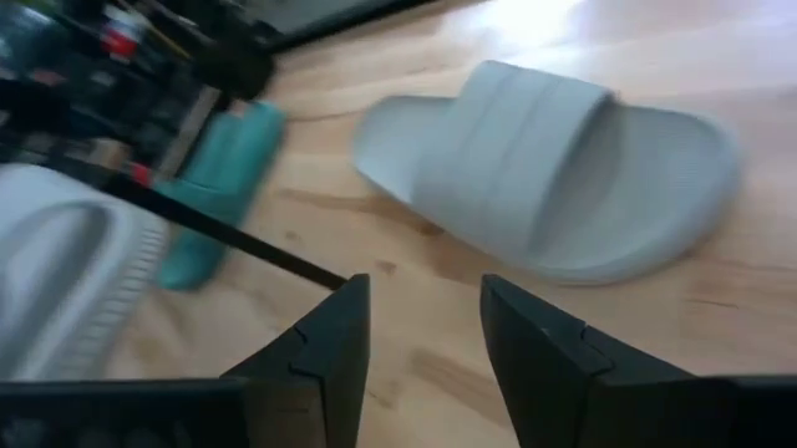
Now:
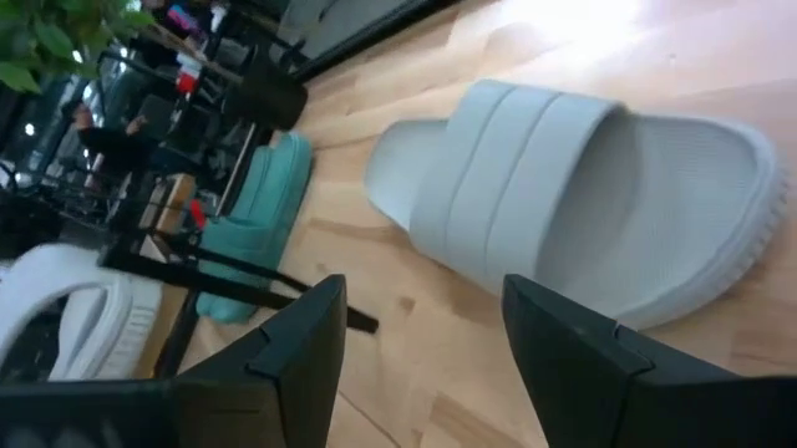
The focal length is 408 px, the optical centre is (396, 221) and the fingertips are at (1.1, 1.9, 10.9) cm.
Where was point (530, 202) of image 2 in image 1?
[532, 170]
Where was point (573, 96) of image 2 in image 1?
[574, 82]
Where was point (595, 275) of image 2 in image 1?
[581, 233]
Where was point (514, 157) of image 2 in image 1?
[517, 132]
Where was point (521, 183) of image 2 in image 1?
[522, 155]
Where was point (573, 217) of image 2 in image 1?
[566, 186]
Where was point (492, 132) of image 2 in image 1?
[499, 107]
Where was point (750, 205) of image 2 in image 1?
[714, 181]
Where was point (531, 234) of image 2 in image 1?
[533, 197]
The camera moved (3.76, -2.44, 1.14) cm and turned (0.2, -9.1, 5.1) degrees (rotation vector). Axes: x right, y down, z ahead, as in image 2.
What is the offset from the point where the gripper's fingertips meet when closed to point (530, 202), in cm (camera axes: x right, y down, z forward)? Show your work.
Match in image 1: (532, 170)
Lens distortion: small
Without the rotation = (532, 170) rotated by (-0.2, 9.1, -5.1) degrees = (603, 152)
Shift in x = 603 - 530 = 73 px
Pixels from centre = 603 - 396 = 207 px
Depth = (focal length · move right - pixels from centre · move ahead) / shift = (408 · 3.76 - 207 · 1.14) / 73 = (1534.08 - 235.98) / 73 = 1298.1 / 73 = 17.8 cm
Right of the camera = (x - centre x) · depth / focal length = (530 - 396) · 17.8 / 408 = 5.8 cm
Down from the camera = (y - centre y) · depth / focal length = (202 - 221) · 17.8 / 408 = -0.8 cm
Offset = (right, down, depth) - fingertips = (5.8, -0.8, 17.8) - (1.1, 1.9, 10.9) = (4.7, -2.7, 6.9) cm
Is that point where the fingertips would close? no
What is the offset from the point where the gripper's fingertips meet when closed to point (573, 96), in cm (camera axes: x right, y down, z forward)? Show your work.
Match in image 1: (574, 82)
Lens distortion: small
Without the rotation = (574, 82) rotated by (-0.2, 9.1, -5.1) degrees = (642, 52)
Shift in x = 642 - 573 = 69 px
Pixels from centre = 642 - 396 = 246 px
Depth = (focal length · move right - pixels from centre · move ahead) / shift = (408 · 3.76 - 246 · 1.14) / 69 = (1534.08 - 280.44) / 69 = 1253.64 / 69 = 18.2 cm
Right of the camera = (x - centre x) · depth / focal length = (573 - 396) · 18.2 / 408 = 7.9 cm
Down from the camera = (y - centre y) · depth / focal length = (96 - 221) · 18.2 / 408 = -5.6 cm
Offset = (right, down, depth) - fingertips = (7.9, -5.6, 18.2) - (1.1, 1.9, 10.9) = (6.8, -7.5, 7.3) cm
Is that point where the fingertips would close? no
